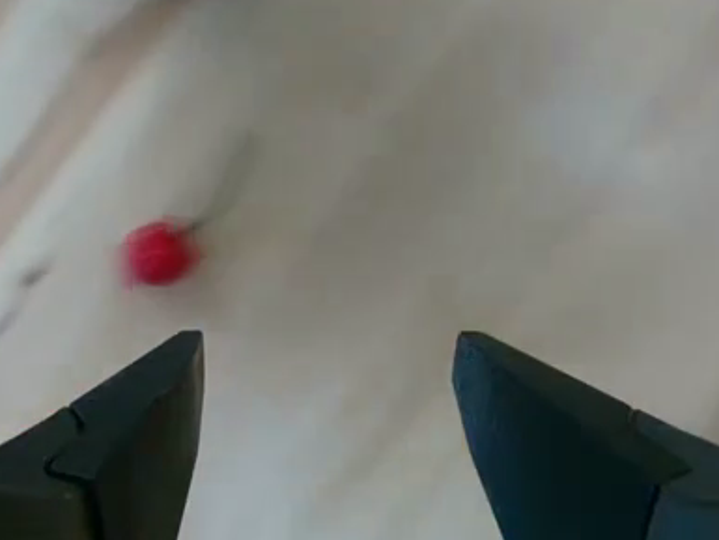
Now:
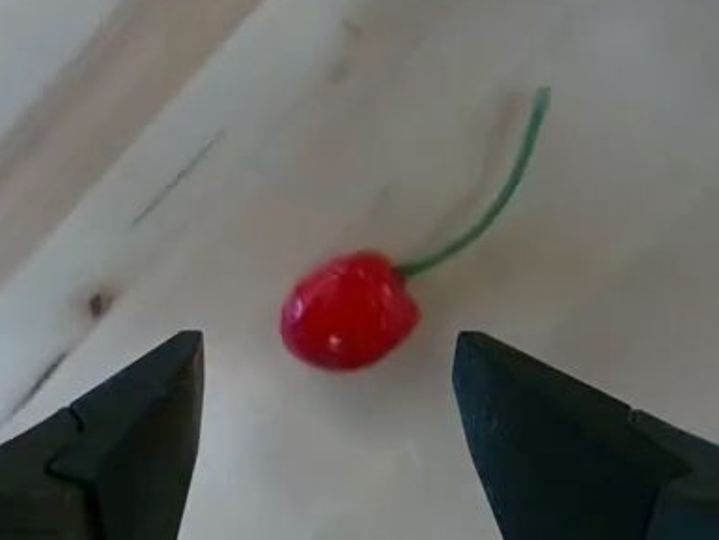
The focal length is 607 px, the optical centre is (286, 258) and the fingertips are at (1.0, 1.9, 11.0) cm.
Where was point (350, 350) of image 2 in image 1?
[162, 274]
